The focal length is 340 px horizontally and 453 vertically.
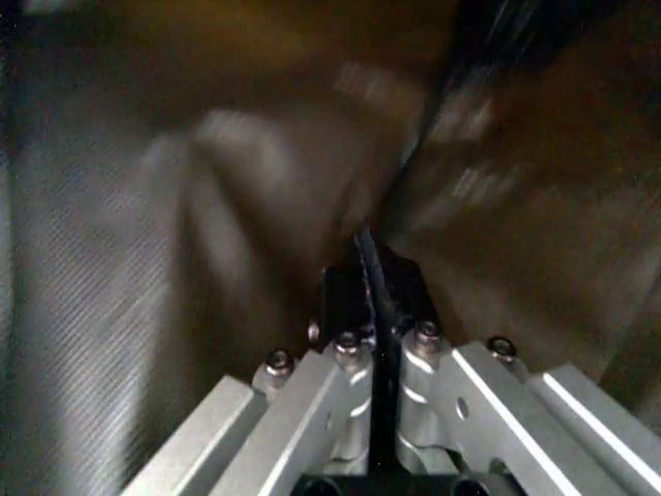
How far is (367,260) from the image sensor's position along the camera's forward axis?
0.12 metres
